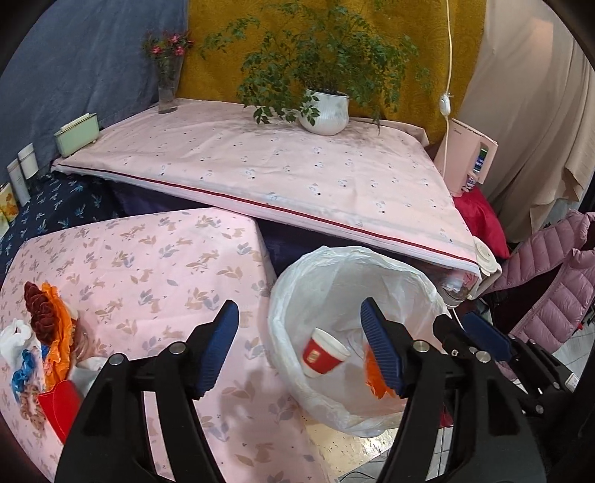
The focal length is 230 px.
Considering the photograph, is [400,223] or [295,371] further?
[400,223]

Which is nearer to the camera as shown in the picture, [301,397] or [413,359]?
[413,359]

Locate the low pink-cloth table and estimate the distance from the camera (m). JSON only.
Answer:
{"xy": [149, 260], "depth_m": 0.296}

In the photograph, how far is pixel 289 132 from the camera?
63.7 centimetres

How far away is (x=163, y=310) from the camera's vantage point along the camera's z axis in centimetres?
24.5

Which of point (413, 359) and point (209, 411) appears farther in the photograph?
point (209, 411)

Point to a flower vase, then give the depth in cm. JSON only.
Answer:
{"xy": [167, 86], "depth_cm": 75.3}

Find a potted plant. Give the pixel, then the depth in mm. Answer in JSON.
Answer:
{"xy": [324, 108], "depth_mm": 585}

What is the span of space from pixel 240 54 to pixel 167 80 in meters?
0.36

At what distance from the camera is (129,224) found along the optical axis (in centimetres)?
34.0

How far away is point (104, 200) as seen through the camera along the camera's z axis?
58.8 centimetres

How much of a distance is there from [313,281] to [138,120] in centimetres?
103.2

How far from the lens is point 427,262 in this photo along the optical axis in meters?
0.35

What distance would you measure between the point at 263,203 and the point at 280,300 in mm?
185

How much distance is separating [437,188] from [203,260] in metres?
0.57

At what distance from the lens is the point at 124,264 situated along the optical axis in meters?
0.28

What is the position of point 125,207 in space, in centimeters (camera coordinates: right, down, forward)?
(-66.0, -13.0, 68.6)

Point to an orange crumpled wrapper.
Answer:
(376, 375)

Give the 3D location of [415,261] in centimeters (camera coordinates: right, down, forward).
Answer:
(21.0, 3.6, 37.1)

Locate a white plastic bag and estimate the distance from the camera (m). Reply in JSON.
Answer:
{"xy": [294, 294], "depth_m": 0.278}

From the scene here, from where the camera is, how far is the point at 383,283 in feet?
1.16

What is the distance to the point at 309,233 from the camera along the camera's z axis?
41.0 cm
